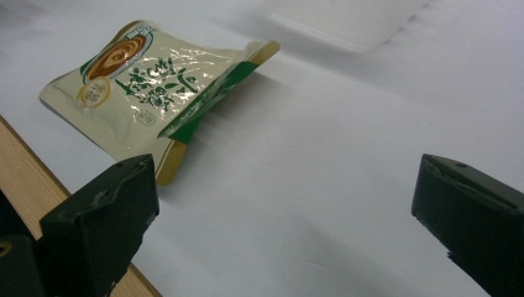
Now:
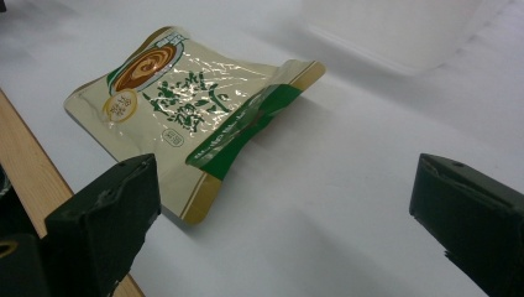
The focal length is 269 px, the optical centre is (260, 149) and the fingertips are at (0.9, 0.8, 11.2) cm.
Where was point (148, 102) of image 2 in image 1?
[121, 87]
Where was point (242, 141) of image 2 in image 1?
[203, 112]
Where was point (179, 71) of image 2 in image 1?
[149, 58]
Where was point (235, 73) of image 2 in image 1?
[202, 58]
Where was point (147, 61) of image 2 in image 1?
[118, 51]
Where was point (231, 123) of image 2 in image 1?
[198, 101]
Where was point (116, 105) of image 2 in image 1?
[90, 92]
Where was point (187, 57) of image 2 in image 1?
[156, 46]
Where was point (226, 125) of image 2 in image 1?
[194, 103]
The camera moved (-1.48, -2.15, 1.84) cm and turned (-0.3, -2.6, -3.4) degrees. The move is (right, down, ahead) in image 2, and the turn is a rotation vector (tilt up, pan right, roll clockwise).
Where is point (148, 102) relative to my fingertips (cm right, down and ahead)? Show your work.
In image 1: (121, 87)
Lens distortion: small
With the camera's turn undone = (121, 87) rotated by (0.3, 2.6, 3.4) degrees = (140, 79)
Disparity in y = 79 - 102 = -23 px
Pixels from centre = 79 - 149 = -70 px
Depth = (focal length · move down - pixels from centre · move ahead) / disparity = (269 · (-2.15) - (-70) · 1.84) / (-23) = (-578.35 - (-128.8)) / (-23) = -449.55 / (-23) = 19.5 cm
Right of the camera = (x - centre x) · depth / focal length = (148 - 260) · 19.5 / 269 = -8.1 cm
Down from the camera = (y - centre y) · depth / focal length = (102 - 149) · 19.5 / 269 = -3.4 cm
From the fingertips = (right, down, depth) - fingertips = (-8.1, -3.4, 19.5) - (0.9, 0.8, 11.2) = (-9.0, -4.2, 8.3) cm
Between the fingers? no
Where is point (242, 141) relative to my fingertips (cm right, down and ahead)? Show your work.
In image 1: (203, 112)
Lens distortion: small
With the camera's turn undone = (203, 112) rotated by (0.3, 2.6, 3.4) degrees = (218, 108)
Disparity in y = 108 - 141 = -33 px
Pixels from centre = 108 - 149 = -41 px
Depth = (focal length · move down - pixels from centre · move ahead) / disparity = (269 · (-2.15) - (-41) · 1.84) / (-33) = (-578.35 - (-75.44)) / (-33) = -502.91 / (-33) = 15.2 cm
Right of the camera = (x - centre x) · depth / focal length = (242 - 260) · 15.2 / 269 = -1.0 cm
Down from the camera = (y - centre y) · depth / focal length = (141 - 149) · 15.2 / 269 = -0.5 cm
From the fingertips = (right, down, depth) - fingertips = (-1.0, -0.5, 15.2) - (0.9, 0.8, 11.2) = (-1.9, -1.3, 4.0) cm
Between the fingers? no
